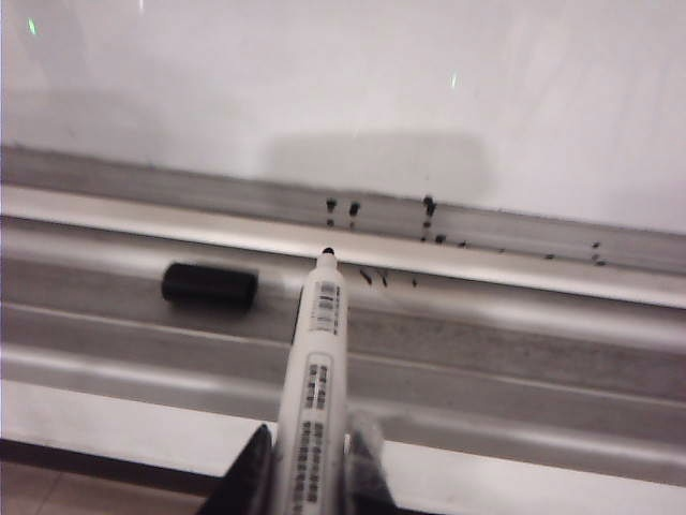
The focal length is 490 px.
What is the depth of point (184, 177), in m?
0.187
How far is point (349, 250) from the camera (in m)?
0.191
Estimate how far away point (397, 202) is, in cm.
18.2
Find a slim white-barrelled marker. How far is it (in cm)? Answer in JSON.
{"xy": [313, 402], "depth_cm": 10.4}
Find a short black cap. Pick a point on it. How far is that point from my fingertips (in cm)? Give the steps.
Where the fingertips would meet: pixel (308, 453), depth: about 11.1 cm
Short black cap: pixel (209, 285), depth: about 18.1 cm
Forward = object depth - fingertip depth = 18.1 - 11.1 = 7.0 cm
Right of the fingertips: about -4.3 cm
Down from the fingertips: about -3.4 cm
Straight-line distance = sqrt(forward^2 + right^2 + down^2) = sqrt(7.0^2 + (-4.3)^2 + (-3.4)^2) = 8.9 cm
